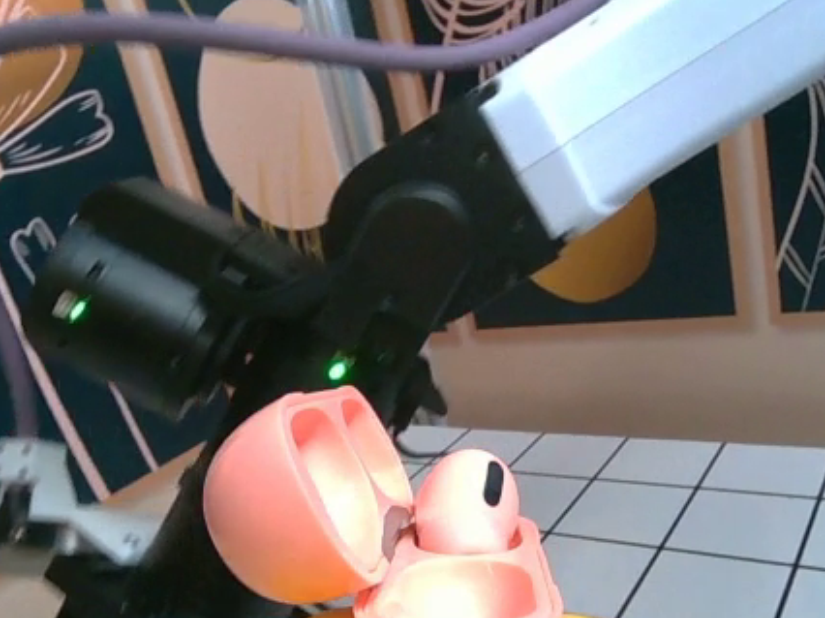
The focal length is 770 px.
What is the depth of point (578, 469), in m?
0.768
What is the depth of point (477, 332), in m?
0.948
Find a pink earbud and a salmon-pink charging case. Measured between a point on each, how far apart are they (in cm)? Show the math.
Pink earbud: at (467, 494), depth: about 9.6 cm
Salmon-pink charging case: at (308, 500), depth: about 7.3 cm
Gap in the image plane: about 1.6 cm
Depth gap = 9.6 - 7.3 = 2.3 cm
Total distance = sqrt(gap in the image plane^2 + depth gap^2) = sqrt(1.6^2 + 2.3^2) = 2.8 cm
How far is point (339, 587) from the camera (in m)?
0.078
